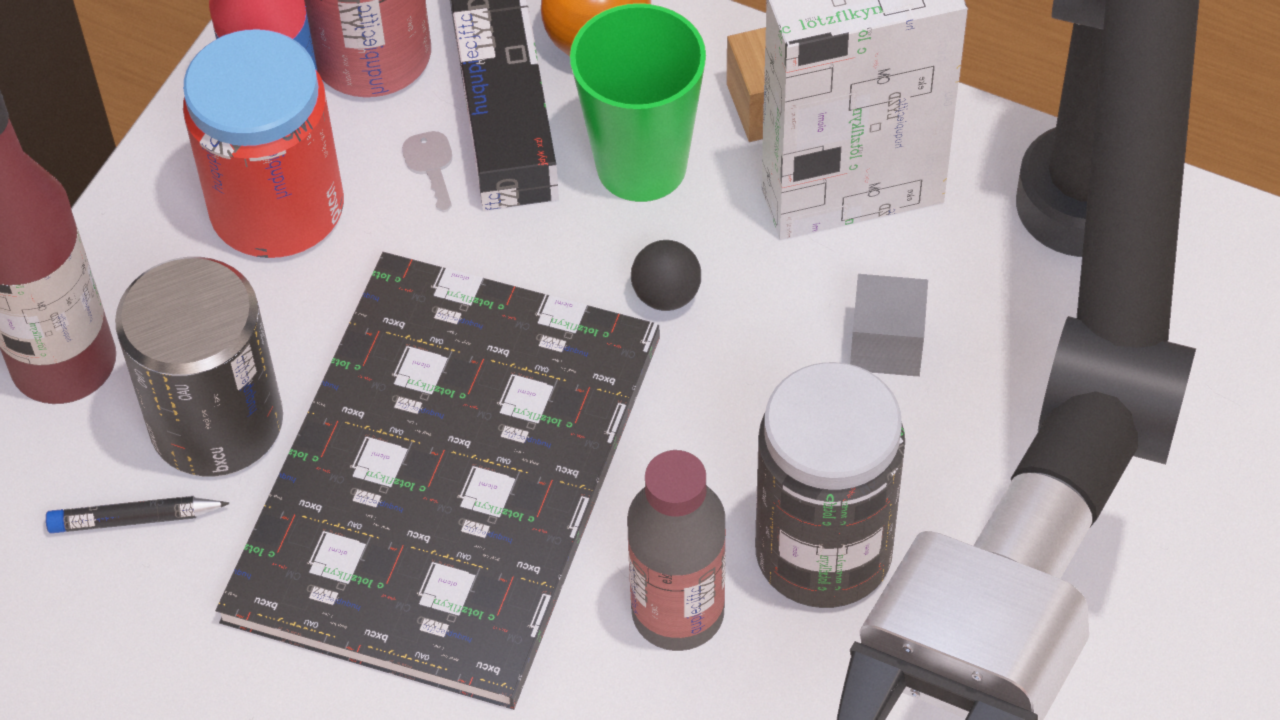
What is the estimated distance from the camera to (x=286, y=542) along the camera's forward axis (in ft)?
4.793

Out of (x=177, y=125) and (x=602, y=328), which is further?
(x=177, y=125)

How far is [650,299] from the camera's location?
153.2 cm

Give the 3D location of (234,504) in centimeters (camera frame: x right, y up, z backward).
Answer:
(-21.9, -7.8, -149.1)

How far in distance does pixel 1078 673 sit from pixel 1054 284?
0.801 ft

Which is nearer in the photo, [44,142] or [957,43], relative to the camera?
[957,43]

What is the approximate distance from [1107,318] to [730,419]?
0.903 feet

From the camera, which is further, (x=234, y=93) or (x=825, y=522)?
(x=234, y=93)

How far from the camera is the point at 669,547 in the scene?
1.354 metres

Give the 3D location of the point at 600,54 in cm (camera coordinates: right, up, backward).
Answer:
(-2.2, 17.3, -156.2)

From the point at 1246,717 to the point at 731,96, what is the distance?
0.480 m

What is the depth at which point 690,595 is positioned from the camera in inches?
54.66

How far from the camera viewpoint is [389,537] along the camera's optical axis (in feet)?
4.795

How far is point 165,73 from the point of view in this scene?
2.737 m

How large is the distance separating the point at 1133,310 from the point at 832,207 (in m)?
0.298

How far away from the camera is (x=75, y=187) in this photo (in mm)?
2168

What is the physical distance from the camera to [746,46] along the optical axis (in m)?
1.600
